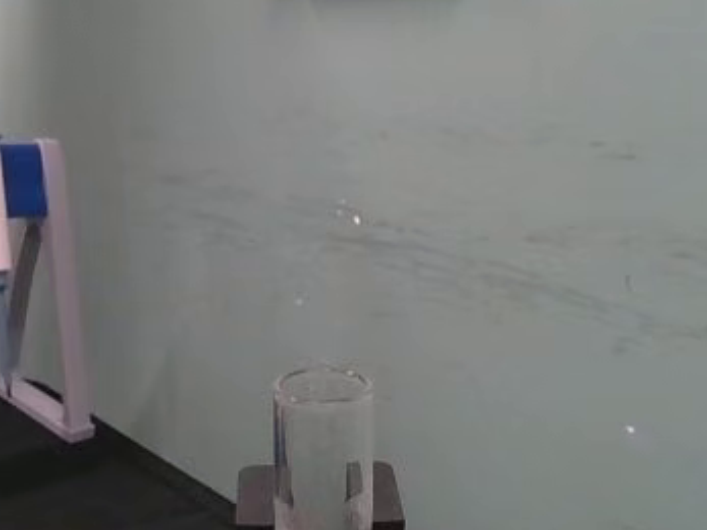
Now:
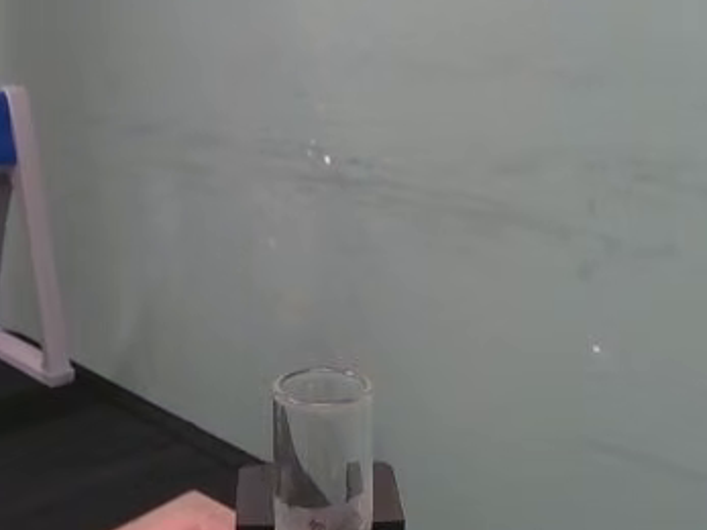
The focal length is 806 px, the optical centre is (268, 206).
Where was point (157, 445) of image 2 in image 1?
[175, 511]
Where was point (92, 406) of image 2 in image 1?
[111, 465]
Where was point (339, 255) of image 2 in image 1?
[366, 317]
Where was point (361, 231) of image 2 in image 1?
[390, 294]
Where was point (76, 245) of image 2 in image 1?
[102, 292]
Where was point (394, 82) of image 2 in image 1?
[427, 146]
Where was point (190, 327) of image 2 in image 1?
[212, 381]
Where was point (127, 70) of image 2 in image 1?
[160, 120]
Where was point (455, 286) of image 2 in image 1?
[484, 355]
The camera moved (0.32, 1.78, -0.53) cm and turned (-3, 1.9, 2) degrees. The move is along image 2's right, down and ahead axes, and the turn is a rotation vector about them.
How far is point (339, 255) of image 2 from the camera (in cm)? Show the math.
Same point in image 1: (366, 317)
Lens distortion: small
With the camera's turn undone = (366, 317) rotated by (3, -1.9, -2) degrees = (342, 271)
Shift in y = 271 - 255 = 16 px
Pixels from centre = 271 - 206 = 65 px
Depth = (focal length × move down - pixels from centre × move ahead) / shift = (806 × 1.78 - 65 × (-0.53)) / 16 = (1434.68 - (-34.45)) / 16 = 1469.13 / 16 = 91.8 cm
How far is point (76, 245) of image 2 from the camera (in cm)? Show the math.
Same point in image 1: (102, 292)
Lens distortion: small
With the camera's turn undone = (102, 292) rotated by (3, -1.9, -2) degrees = (77, 256)
Shift in y = 256 - 245 = 11 px
Pixels from centre = 256 - 206 = 50 px
Depth = (focal length × move down - pixels from centre × move ahead) / shift = (806 × 1.78 - 50 × (-0.53)) / 11 = (1434.68 - (-26.5)) / 11 = 1461.18 / 11 = 132.8 cm
